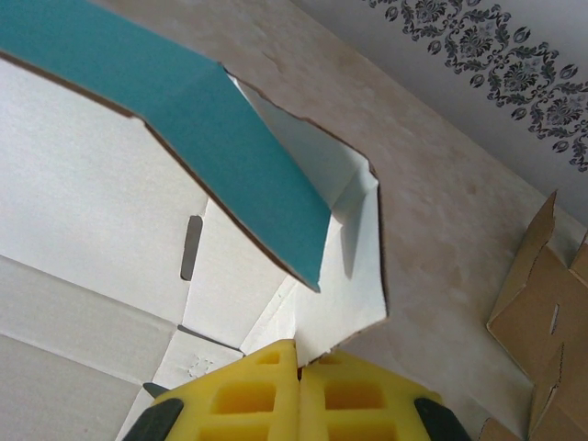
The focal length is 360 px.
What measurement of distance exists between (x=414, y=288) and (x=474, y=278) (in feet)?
0.220

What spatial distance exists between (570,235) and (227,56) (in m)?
0.400

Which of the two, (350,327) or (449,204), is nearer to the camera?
(350,327)

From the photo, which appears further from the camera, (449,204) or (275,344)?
(449,204)

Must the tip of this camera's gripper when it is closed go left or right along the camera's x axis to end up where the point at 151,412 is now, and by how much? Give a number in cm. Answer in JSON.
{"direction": "left", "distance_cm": 2.5}

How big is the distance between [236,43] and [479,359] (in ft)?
1.060

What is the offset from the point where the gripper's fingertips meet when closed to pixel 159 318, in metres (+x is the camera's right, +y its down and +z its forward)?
(-0.061, 0.007, 0.069)

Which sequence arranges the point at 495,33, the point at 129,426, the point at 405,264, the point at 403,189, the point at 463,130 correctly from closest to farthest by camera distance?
1. the point at 129,426
2. the point at 405,264
3. the point at 403,189
4. the point at 495,33
5. the point at 463,130

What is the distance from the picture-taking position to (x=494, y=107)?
0.403m

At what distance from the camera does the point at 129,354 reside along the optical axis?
16.0 centimetres

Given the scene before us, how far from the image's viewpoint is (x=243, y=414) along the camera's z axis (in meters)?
0.060

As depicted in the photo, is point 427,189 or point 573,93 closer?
point 427,189

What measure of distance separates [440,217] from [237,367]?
0.279m

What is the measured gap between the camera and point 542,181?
42.6 centimetres

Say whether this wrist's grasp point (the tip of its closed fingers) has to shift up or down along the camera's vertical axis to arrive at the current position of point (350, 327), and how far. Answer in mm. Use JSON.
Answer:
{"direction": "up", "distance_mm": 18}

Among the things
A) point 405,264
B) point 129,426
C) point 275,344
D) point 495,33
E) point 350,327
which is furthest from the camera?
point 495,33

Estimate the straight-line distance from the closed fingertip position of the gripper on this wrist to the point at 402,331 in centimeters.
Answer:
16.5

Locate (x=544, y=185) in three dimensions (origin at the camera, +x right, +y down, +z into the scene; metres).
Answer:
(0.298, -0.047, 0.427)

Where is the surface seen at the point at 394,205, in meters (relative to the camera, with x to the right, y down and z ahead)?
(0.083, -0.016, 0.297)

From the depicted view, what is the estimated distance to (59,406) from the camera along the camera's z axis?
149mm

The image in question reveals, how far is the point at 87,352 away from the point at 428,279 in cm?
22.3

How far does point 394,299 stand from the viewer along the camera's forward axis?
0.248 m

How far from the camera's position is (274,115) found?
67 mm

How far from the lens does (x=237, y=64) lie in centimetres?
30.8

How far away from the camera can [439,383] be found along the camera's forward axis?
0.751 ft

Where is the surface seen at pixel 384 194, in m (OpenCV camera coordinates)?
(0.075, -0.025, 0.300)
